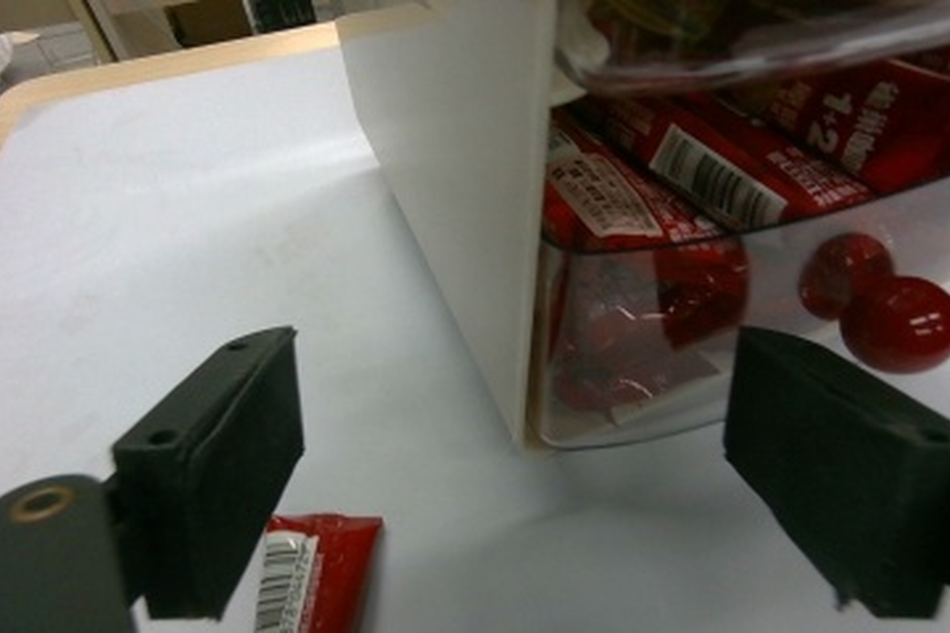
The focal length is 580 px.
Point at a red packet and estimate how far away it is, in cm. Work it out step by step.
Pixel: (317, 544)
Edge pixels: (265, 571), (365, 578)
Size in pixels = √((365 - 265)² + (578 - 571)²) = 100 px
Real size ≈ 2.1 cm
Depth = focal length × real size / size in pixels = 580 × 2.1 / 100 = 12.2 cm
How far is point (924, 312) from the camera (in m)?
0.095
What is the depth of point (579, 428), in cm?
12.3
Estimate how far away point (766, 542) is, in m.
0.131
